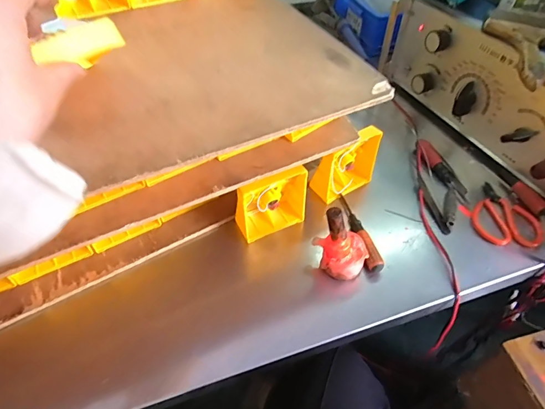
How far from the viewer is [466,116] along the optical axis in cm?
57.4

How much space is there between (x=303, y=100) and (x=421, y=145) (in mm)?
318

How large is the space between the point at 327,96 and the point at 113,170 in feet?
0.63

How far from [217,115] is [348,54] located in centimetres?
15.8

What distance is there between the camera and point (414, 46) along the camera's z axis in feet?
2.06

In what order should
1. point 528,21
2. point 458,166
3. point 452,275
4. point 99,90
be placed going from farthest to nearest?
point 458,166, point 528,21, point 452,275, point 99,90

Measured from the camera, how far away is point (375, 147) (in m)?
0.49

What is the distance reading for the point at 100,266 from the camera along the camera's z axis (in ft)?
1.39

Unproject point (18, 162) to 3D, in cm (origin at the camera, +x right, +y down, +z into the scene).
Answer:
(-12.4, -2.0, 17.5)

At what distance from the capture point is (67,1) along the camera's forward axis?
41.5 cm

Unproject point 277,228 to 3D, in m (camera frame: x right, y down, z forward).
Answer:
(0.006, 0.030, 0.466)

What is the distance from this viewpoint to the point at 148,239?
0.45 metres

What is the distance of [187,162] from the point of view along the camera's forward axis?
27.1cm

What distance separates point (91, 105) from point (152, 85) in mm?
57

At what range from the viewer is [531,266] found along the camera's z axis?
0.44 meters

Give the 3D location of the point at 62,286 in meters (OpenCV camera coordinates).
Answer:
(-0.238, 0.093, 0.408)

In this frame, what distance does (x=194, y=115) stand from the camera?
310mm

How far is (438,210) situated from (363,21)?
490mm

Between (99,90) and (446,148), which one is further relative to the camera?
(446,148)

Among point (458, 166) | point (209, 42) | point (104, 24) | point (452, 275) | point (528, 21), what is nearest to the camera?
point (104, 24)

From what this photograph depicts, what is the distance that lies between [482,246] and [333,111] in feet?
0.95

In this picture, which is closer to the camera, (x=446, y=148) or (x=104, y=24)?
(x=104, y=24)

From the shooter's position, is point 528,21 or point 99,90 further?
point 528,21
